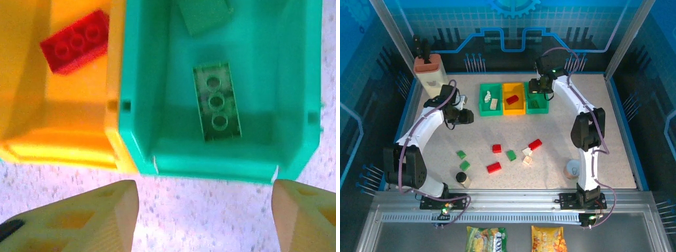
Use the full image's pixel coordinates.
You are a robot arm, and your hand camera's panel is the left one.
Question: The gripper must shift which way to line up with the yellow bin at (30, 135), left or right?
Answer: left

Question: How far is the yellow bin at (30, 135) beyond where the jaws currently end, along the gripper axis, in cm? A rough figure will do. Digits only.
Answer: 11

